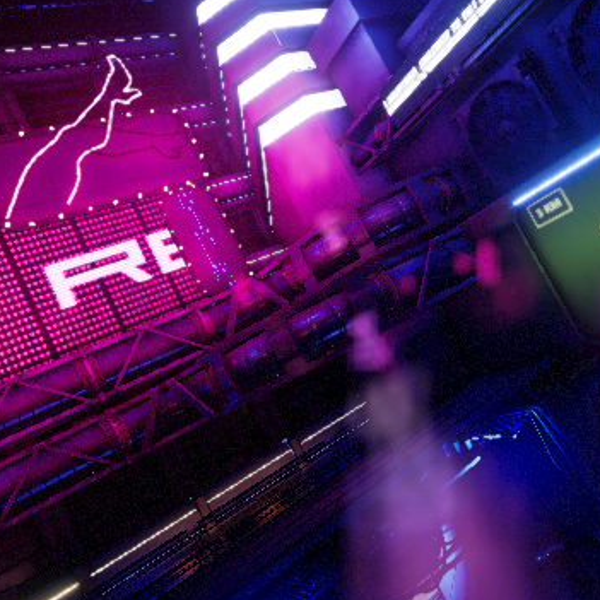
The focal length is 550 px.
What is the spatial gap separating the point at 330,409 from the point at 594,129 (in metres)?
18.5

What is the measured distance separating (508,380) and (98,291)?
17.7 meters

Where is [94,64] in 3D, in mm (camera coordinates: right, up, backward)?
(-10654, 12526, -29453)

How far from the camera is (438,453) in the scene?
16340mm

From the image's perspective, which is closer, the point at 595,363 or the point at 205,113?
the point at 595,363

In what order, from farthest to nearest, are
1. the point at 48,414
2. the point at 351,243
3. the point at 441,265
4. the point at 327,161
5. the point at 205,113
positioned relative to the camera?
1. the point at 205,113
2. the point at 327,161
3. the point at 48,414
4. the point at 351,243
5. the point at 441,265

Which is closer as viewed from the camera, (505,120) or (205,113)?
(505,120)

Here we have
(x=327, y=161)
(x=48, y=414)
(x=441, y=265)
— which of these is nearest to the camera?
(x=441, y=265)

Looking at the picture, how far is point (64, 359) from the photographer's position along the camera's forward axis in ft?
73.3

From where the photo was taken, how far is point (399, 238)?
2077 centimetres

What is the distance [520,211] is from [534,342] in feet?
18.2

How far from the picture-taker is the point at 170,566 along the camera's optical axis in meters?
24.7

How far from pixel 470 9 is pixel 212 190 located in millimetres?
15990

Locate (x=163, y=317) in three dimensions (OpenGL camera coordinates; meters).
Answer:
(-6.13, -0.71, -25.84)

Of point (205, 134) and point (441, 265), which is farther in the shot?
point (205, 134)

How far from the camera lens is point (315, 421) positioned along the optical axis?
28.7 meters

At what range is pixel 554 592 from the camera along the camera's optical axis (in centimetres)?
2245

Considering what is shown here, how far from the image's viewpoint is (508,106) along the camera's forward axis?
2055 centimetres

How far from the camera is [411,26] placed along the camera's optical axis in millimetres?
23878

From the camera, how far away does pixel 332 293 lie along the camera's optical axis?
18.8 metres

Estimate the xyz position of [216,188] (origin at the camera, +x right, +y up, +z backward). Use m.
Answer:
(-4.34, 6.04, -29.67)

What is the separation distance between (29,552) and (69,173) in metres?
16.1

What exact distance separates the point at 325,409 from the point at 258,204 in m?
11.9
